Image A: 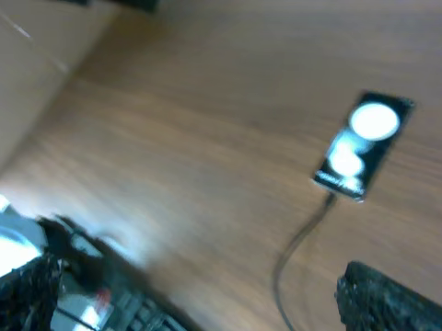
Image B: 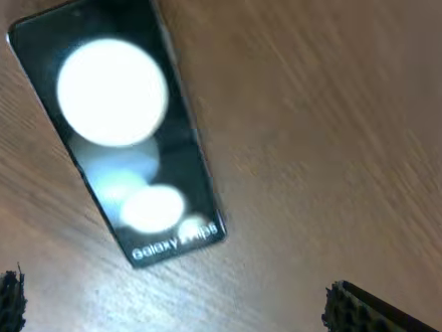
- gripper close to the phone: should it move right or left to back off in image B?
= right
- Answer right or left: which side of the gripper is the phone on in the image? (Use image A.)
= right
